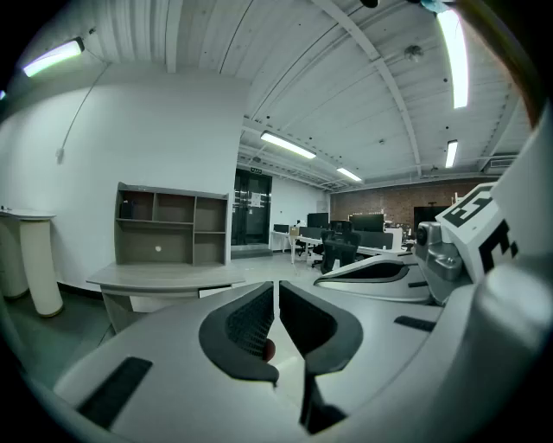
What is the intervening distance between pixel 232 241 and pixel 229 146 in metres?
3.118

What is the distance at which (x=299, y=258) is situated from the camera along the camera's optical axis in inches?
148.96

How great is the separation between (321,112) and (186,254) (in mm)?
2621

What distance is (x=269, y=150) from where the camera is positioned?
2941 mm

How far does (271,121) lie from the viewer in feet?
6.689

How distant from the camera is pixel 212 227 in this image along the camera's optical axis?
1058mm

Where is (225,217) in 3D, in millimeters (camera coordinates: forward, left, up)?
(1040, 415, 18)

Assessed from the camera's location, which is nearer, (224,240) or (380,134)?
(224,240)

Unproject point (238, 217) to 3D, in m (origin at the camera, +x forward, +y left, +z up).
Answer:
(3.881, 1.132, 0.067)

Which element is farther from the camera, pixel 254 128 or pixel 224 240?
pixel 254 128

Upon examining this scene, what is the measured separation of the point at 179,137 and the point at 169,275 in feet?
3.656

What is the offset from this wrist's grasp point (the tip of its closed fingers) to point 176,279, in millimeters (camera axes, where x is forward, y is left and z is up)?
(518, 593, -304)

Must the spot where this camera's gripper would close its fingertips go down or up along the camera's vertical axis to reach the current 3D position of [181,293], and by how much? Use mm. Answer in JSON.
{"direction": "down", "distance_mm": 368}

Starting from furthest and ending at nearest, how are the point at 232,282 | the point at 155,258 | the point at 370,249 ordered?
1. the point at 370,249
2. the point at 155,258
3. the point at 232,282

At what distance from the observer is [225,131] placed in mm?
1103

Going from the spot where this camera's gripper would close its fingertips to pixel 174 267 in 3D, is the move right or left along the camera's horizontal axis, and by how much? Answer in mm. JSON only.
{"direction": "left", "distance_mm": 741}

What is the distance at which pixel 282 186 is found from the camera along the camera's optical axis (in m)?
4.558

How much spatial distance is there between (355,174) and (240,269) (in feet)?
12.747

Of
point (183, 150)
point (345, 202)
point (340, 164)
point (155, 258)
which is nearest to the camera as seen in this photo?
point (155, 258)

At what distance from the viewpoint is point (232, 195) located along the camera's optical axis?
3.809ft

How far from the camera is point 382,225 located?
1.671 m

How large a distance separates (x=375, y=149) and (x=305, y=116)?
1888 mm

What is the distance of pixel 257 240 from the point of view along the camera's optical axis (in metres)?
4.173

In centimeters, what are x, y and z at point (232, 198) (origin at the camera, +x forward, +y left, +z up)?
(116.5, 40.0, 19.6)

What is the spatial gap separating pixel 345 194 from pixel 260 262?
446.4cm

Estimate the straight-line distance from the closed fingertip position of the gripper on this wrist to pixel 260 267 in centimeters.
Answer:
295.3

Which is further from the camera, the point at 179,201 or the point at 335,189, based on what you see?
the point at 335,189
